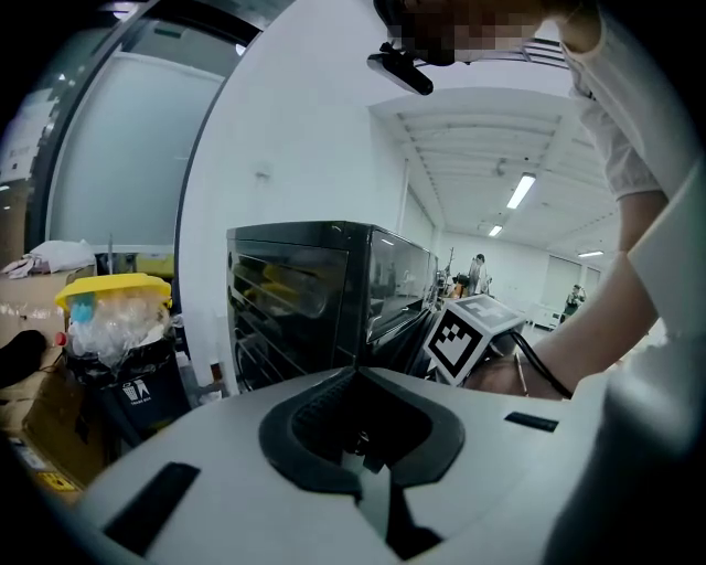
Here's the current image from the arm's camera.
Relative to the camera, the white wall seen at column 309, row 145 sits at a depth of 90.7 centimeters.
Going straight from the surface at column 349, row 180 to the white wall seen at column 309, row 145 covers 48.1 centimeters.
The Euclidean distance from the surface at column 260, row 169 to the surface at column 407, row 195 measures 264.1 centimeters.
